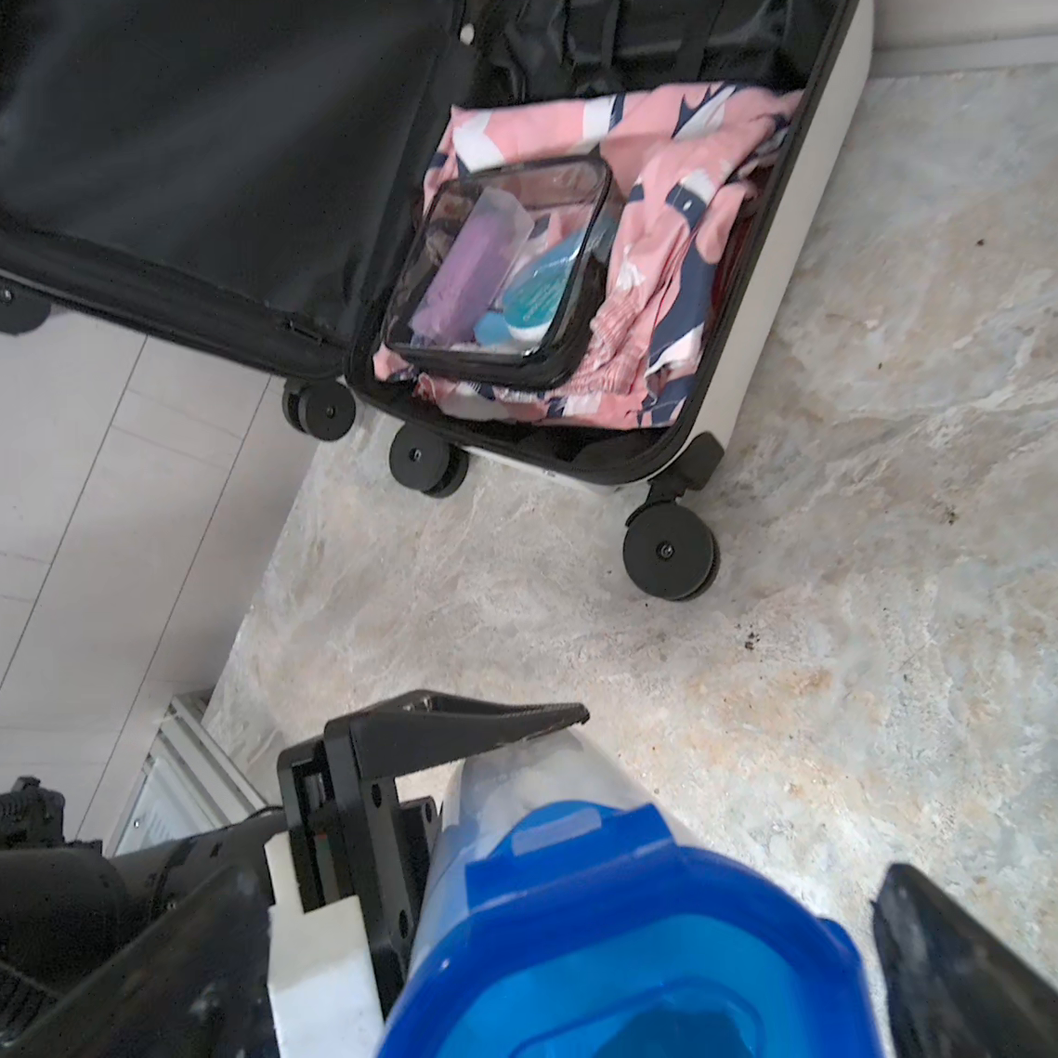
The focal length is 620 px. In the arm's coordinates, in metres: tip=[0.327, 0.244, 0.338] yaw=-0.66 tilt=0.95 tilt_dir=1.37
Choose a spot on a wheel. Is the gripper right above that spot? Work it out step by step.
Wheel: at (670, 549)
Spot straight below the gripper: (847, 813)
Gap right in the image ≈ -0.077 m
Gap up in the image ≈ 0.149 m
Image right, in the arm's axes = (cos(yaw), sin(yaw)) = (cos(-0.66), sin(-0.66)) = (0.790, -0.613)
Image up, in the arm's axes = (-sin(yaw), cos(yaw)) = (0.613, 0.790)
Move = gap right × image right + gap up × image up = -0.077 × (0.790, -0.613) + 0.149 × (0.613, 0.790) = (0.031, 0.165) m
New position = tip + move = (0.327, 0.244) + (0.031, 0.165) = (0.358, 0.409) m
Distance to move = √(0.031² + 0.165²) = 0.168 m
Lined up (within 0.02 m)? 0.168 ≥ 0.02, so no
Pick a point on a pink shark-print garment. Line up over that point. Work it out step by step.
Pink shark-print garment: at (737, 123)
Spot straight below the gripper: (847, 813)
Gap right in the image ≈ 0.012 m (measured in the arm's xy plane; from this camera angle, the point appears left of the landing spot)
Gap up in the image ≈ 0.369 m
Image right, in the arm's axes = (cos(yaw), sin(yaw)) = (cos(-0.66), sin(-0.66)) = (0.790, -0.613)
Image up, in the arm's axes = (-sin(yaw), cos(yaw)) = (0.613, 0.790)
Move = gap right × image right + gap up × image up = 0.012 × (0.790, -0.613) + 0.369 × (0.613, 0.790) = (0.236, 0.284) m
New position = tip + move = (0.327, 0.244) + (0.236, 0.284) = (0.563, 0.528) m
Distance to move = √(0.236² + 0.284²) = 0.369 m
Lined up before the move (within 0.02 m)? 0.369 ≥ 0.02, so no
